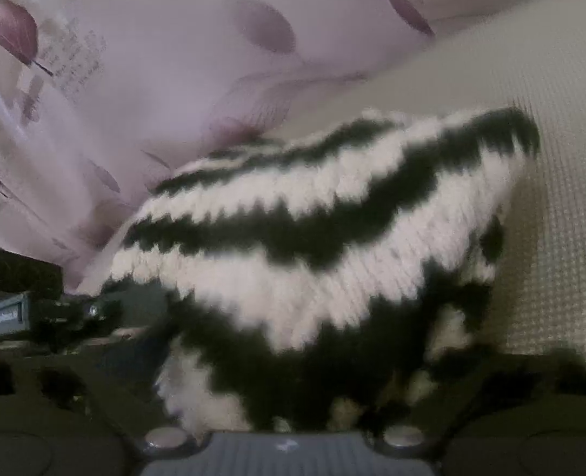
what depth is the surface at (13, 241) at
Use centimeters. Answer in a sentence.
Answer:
The camera sees the surface at (13, 241) at a depth of 96.9 cm.
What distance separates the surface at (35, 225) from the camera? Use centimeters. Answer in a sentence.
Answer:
The depth of the surface at (35, 225) is 82.9 cm.
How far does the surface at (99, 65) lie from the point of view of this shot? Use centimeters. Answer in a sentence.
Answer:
The distance between the lens and the surface at (99, 65) is 44.4 cm.
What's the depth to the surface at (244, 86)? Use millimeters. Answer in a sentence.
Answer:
From where the picture was taken, the surface at (244, 86) is about 434 mm away.
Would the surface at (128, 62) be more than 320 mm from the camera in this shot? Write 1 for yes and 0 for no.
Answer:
1
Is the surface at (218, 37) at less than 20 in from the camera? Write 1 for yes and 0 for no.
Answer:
1
